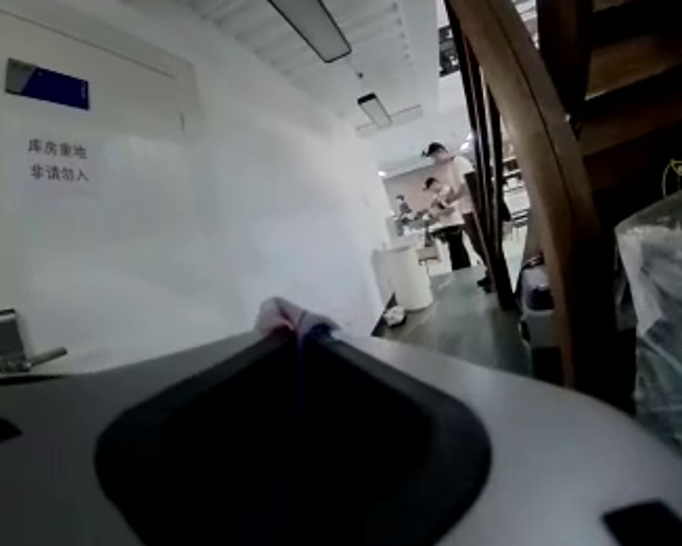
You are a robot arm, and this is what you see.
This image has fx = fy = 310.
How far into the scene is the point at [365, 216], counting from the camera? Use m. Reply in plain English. It's 3.75m away.
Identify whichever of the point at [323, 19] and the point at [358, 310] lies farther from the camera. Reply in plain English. The point at [358, 310], I'd say.
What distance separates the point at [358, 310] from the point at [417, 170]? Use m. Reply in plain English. Estimated: 3.05m.
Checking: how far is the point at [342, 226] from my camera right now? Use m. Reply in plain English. Roughly 2.90m.
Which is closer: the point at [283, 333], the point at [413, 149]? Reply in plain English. the point at [283, 333]
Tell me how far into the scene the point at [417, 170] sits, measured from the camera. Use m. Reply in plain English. Estimated at 4.93m.
